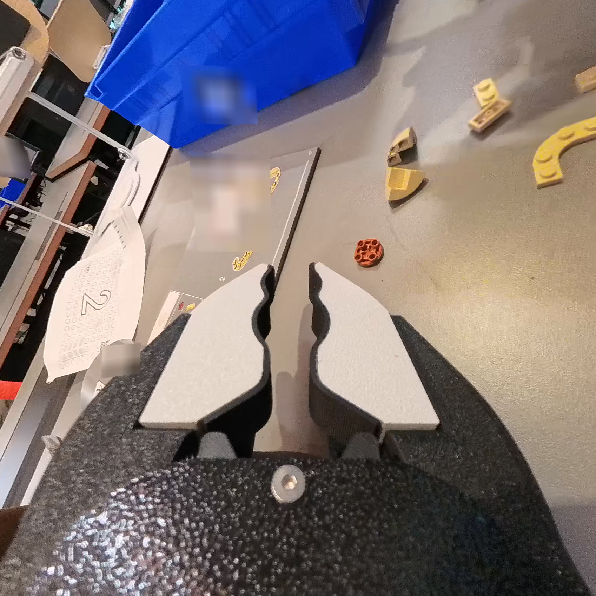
### What's the range from the camera to pixel (35, 363)? Give it in cm. Roughly is fine.
approx. 43 centimeters

### What's the range from the camera to pixel (336, 311)? Give it in cm. Roughly is fine.
approx. 10 centimeters

### What's the range from the camera to pixel (47, 147)? Give it in cm. Roughly is fine.
approx. 184 centimeters

### What's the range from the camera to pixel (382, 30)? Give it in cm. Roughly is fine.
approx. 21 centimeters

### What's the range from the camera to pixel (363, 173)? Give it in cm. Roughly is fine.
approx. 18 centimeters

### What's the range from the camera to pixel (323, 103)? Give it in cm. Roughly is fine.
approx. 22 centimeters

